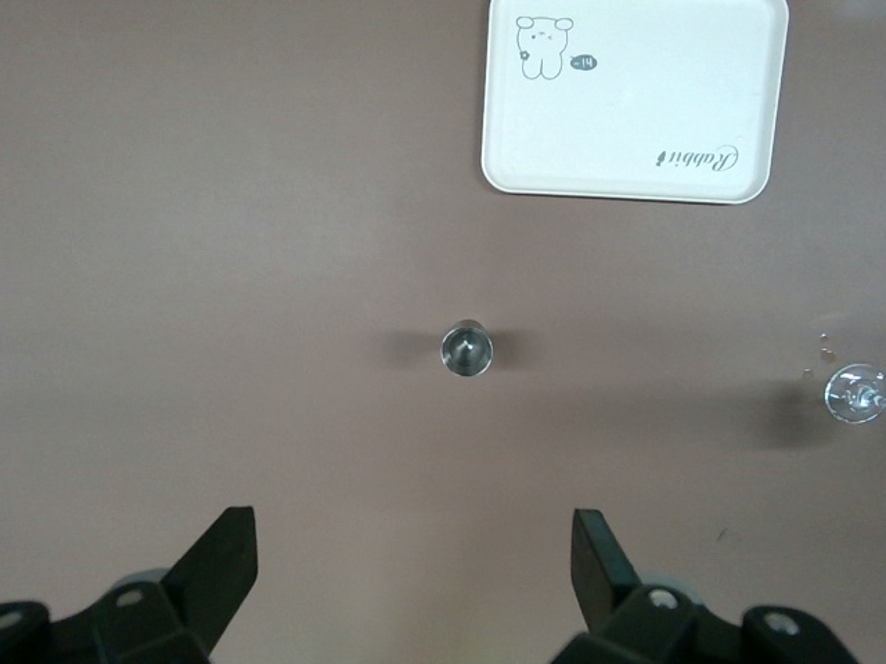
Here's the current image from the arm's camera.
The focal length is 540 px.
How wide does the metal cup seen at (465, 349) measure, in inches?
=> The metal cup seen at (465, 349): about 2.1 in.
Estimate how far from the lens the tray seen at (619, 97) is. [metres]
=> Around 0.571 m.
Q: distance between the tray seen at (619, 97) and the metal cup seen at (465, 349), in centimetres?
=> Roughly 32.2 cm in a straight line.
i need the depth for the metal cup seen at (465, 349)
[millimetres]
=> Somewhere near 507 mm.
